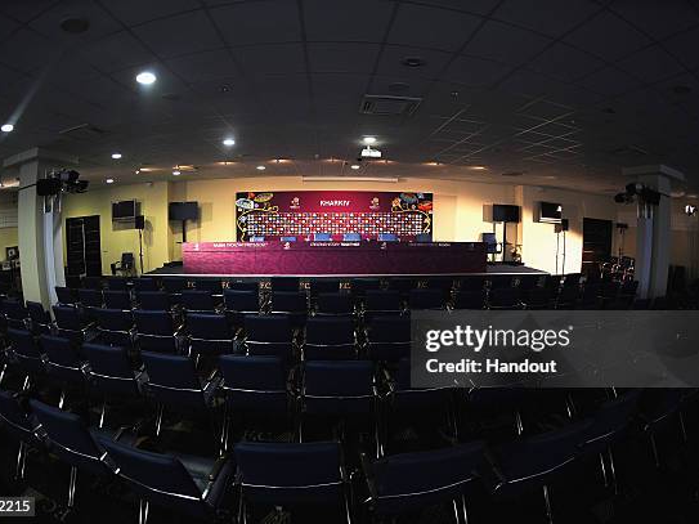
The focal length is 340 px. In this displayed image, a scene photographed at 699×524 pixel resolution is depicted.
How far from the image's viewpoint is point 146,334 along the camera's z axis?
3859mm

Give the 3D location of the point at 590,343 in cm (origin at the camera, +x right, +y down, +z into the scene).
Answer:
(273, 92, 398)

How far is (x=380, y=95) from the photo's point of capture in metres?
4.32

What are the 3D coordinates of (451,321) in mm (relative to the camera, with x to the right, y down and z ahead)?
(1091, 637, 3733)

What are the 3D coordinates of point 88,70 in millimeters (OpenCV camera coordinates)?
(-2674, -1962, 3427)

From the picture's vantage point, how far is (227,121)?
5.28 m

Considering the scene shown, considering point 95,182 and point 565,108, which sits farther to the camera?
point 95,182

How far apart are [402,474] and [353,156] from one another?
7.32 meters

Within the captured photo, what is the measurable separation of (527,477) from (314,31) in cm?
352

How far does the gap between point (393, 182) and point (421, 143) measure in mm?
5666

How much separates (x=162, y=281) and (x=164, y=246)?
591 cm

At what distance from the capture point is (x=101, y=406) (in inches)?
129

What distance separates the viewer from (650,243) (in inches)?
309

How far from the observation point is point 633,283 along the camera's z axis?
714cm

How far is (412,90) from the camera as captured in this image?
164 inches

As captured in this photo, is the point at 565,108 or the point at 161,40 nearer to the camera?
the point at 161,40

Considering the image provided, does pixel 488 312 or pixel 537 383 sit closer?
pixel 537 383

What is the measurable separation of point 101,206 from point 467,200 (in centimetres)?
1417

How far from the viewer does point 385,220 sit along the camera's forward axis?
12.6m

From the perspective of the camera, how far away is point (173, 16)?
265cm

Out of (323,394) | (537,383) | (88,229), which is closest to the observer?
(323,394)

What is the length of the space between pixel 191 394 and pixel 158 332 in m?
1.54

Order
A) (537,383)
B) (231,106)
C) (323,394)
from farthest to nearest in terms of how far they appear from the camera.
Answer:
(231,106) → (537,383) → (323,394)
